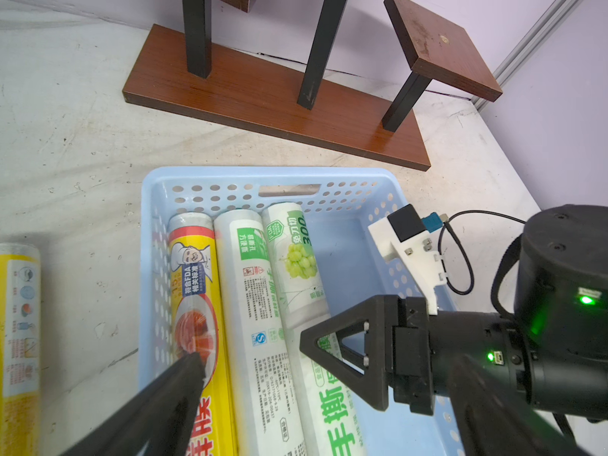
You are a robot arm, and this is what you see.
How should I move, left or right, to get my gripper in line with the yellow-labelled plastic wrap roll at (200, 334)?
I'd say left.
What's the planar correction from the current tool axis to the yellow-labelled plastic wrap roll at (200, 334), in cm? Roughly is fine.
Move the gripper 10 cm left and 8 cm down.
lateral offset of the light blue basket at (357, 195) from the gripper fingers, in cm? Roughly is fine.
3 cm right.
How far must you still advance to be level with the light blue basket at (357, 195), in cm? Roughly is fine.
24 cm more.
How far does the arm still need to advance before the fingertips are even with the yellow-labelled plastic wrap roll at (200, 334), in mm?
Estimated 84 mm.
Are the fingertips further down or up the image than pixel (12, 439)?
The fingertips are further up in the image.
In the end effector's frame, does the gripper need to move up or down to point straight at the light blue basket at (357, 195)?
In the tool frame, the vertical direction toward the light blue basket at (357, 195) is down.
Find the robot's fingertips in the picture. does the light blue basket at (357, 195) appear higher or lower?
In the picture, the light blue basket at (357, 195) appears higher than the robot's fingertips.
